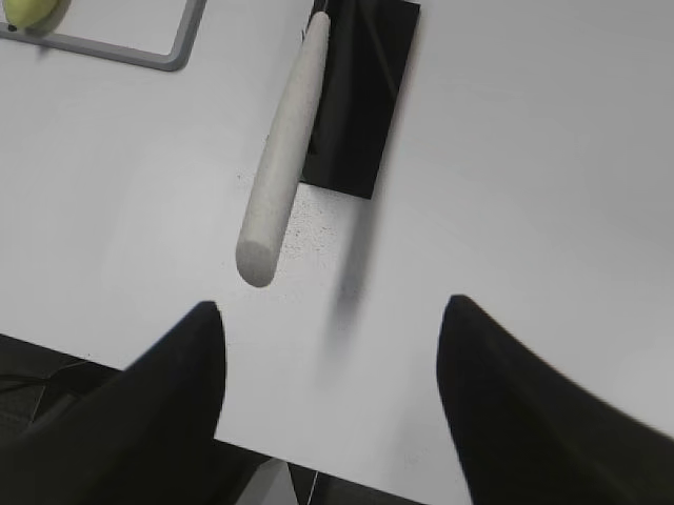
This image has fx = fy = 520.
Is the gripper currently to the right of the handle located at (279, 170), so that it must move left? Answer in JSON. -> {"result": true}
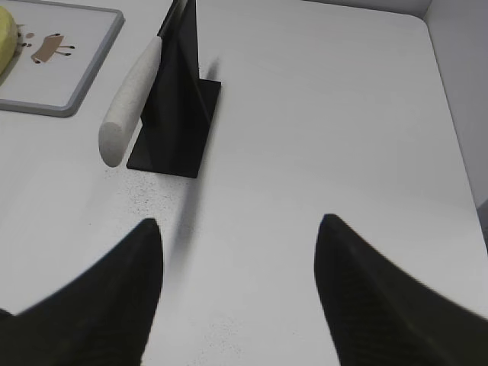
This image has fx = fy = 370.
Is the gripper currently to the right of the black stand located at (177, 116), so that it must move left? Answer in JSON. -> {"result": true}
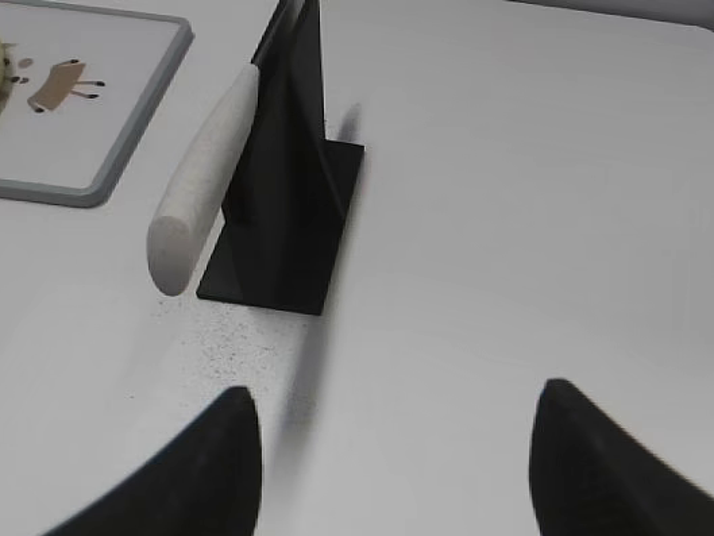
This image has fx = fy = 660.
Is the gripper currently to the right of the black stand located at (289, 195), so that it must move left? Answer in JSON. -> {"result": true}
